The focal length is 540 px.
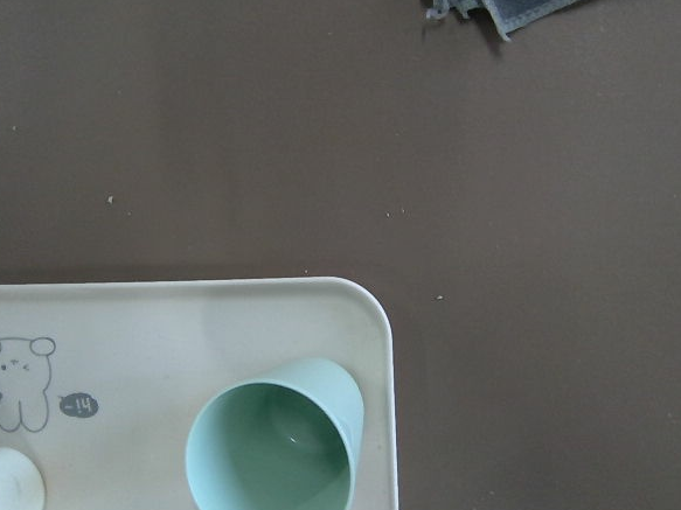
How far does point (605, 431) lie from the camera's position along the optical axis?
281 millimetres

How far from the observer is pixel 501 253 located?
28.5cm

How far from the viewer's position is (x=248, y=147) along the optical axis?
31.1 cm

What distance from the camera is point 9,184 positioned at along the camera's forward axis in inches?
13.63

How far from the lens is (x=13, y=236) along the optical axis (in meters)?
0.348

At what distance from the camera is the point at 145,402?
1.097ft

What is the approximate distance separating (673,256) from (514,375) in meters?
0.099

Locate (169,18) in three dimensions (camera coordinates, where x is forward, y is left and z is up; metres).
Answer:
(0.316, 0.101, 0.140)

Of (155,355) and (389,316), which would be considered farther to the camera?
(155,355)

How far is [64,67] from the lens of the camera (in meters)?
0.333

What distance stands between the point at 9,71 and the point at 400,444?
0.333 meters

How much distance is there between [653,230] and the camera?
270 millimetres

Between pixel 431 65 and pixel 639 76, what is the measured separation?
0.103 metres

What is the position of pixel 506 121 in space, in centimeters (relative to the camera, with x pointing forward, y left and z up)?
(28.1, -8.6, 6.9)

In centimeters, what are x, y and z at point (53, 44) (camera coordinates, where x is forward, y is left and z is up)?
(33.3, 17.9, 13.1)

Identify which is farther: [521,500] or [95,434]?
[95,434]

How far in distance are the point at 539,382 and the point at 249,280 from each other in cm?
16.8

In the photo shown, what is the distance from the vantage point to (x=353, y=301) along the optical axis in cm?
30.1

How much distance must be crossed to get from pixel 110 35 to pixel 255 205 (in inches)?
5.47

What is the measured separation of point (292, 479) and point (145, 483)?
0.362 ft

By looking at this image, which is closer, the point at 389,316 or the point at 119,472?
the point at 389,316
